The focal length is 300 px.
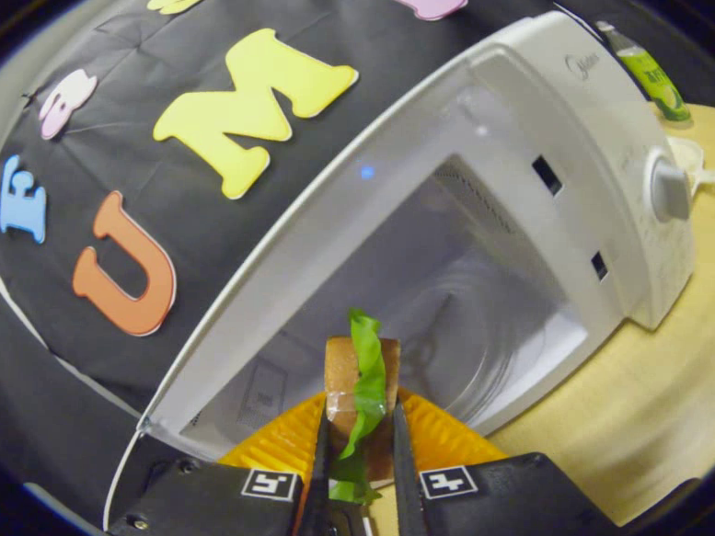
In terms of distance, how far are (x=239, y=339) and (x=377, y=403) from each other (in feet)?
0.22

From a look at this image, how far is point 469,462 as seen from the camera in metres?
0.07

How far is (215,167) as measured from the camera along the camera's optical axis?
1.615 feet

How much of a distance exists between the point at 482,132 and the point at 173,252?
23.60 inches

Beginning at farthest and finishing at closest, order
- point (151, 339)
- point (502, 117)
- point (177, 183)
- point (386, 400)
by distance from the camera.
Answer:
point (151, 339) → point (177, 183) → point (386, 400) → point (502, 117)

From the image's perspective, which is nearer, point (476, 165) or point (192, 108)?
point (476, 165)

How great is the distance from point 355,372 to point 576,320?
16.3cm

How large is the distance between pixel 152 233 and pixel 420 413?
2.034 feet

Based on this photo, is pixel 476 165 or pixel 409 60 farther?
pixel 409 60

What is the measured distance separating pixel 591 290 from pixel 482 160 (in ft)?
0.40

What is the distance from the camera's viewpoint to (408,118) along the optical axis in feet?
0.30

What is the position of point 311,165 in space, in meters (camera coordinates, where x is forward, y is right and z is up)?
(0.501, -0.082, 0.209)

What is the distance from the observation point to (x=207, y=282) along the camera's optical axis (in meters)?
0.54

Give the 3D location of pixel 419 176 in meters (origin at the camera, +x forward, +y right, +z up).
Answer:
(0.102, 0.023, 0.038)

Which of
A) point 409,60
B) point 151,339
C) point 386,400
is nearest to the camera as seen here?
point 386,400

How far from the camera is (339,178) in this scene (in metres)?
0.10

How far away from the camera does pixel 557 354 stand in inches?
6.84

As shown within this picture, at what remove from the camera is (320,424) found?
10.6cm

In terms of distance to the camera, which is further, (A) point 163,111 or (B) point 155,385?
(B) point 155,385

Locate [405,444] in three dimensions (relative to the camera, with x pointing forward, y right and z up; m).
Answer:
(0.086, 0.017, -0.070)

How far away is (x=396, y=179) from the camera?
4.00 inches

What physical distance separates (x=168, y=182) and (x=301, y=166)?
0.28 m

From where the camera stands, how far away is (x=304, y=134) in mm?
483
